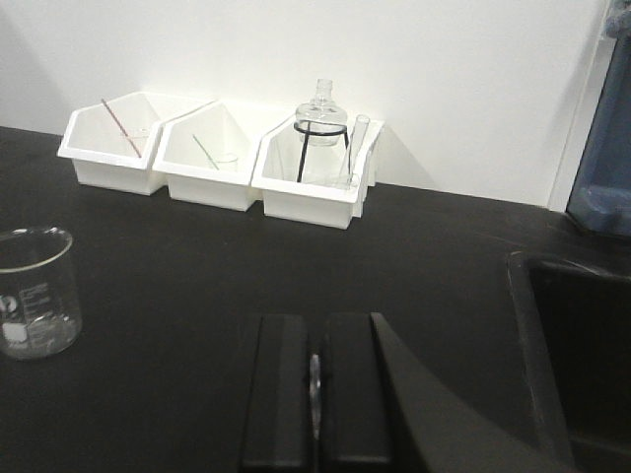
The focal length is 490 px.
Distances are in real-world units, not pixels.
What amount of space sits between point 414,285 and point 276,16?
1.635ft

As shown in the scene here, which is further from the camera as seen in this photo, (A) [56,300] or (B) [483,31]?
(B) [483,31]

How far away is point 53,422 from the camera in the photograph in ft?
1.227

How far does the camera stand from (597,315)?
0.615 metres

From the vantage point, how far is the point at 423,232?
0.697 meters

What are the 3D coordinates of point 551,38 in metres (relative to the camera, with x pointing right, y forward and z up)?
(0.343, 0.708, 0.263)

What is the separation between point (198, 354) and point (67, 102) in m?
0.741

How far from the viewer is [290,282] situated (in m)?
0.563

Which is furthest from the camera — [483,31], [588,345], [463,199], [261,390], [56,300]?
[463,199]

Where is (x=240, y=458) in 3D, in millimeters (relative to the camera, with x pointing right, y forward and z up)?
(-11, 70, -34)

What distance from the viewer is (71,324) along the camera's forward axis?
1.452 ft

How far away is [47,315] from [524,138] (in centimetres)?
69.3

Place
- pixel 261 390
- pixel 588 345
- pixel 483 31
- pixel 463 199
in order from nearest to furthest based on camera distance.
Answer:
pixel 261 390
pixel 588 345
pixel 483 31
pixel 463 199

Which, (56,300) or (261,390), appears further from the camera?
(56,300)

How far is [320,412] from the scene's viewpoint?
0.289ft

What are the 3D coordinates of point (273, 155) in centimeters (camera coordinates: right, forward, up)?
(-6.0, 71.9, 9.7)

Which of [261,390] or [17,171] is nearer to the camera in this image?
[261,390]

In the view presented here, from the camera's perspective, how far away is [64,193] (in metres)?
0.752

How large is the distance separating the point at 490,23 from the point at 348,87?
23.2 centimetres

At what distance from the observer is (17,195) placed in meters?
0.735

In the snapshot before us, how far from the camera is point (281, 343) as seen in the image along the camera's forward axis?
10.1 cm

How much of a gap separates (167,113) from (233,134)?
134 millimetres

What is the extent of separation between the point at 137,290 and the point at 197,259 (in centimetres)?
8.5
